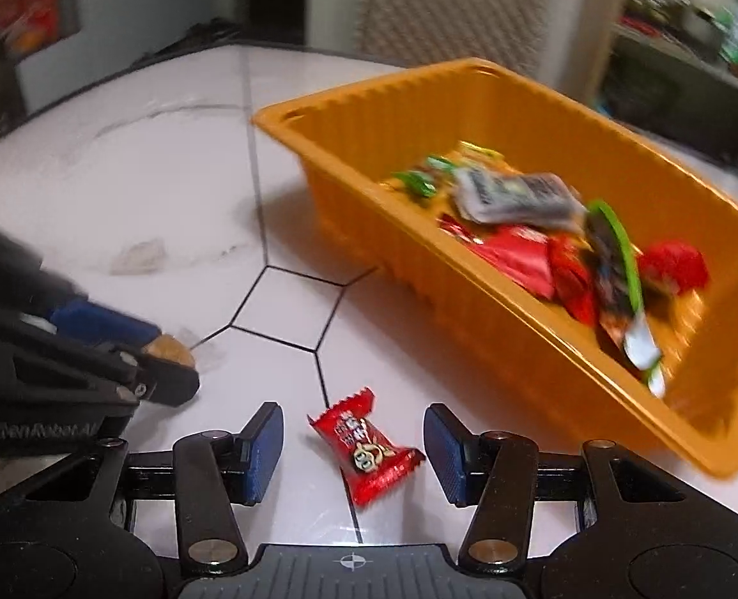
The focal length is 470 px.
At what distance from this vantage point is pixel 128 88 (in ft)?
1.373

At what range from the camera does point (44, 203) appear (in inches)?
11.11

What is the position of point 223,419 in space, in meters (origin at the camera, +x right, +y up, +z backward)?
(-0.062, -0.052, -0.193)

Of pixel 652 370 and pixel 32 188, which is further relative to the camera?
pixel 32 188

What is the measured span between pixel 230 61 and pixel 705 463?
540 millimetres

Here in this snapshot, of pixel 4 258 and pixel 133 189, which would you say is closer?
pixel 4 258

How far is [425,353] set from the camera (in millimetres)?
227

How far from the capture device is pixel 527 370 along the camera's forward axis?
0.197 m

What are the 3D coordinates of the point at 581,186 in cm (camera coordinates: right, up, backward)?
(15.3, 8.1, -31.4)

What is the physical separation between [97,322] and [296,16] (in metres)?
3.098

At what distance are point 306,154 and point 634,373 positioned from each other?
0.627 feet

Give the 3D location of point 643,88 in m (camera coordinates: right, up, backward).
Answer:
(0.748, 0.568, -1.047)

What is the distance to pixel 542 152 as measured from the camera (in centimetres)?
32.6

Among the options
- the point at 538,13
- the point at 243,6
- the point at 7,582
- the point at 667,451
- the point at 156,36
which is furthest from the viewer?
the point at 243,6

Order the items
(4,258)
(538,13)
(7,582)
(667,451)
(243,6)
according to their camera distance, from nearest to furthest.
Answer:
(7,582), (4,258), (667,451), (538,13), (243,6)

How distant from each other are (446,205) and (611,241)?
10.9 centimetres

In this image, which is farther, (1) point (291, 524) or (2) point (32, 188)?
(2) point (32, 188)

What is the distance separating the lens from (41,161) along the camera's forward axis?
320 millimetres

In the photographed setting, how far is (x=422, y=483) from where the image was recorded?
0.183 metres

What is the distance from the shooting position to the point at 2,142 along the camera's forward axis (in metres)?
0.344

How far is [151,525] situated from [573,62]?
1.227 m

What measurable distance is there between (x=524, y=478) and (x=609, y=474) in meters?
0.016

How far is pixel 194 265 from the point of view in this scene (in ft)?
0.829
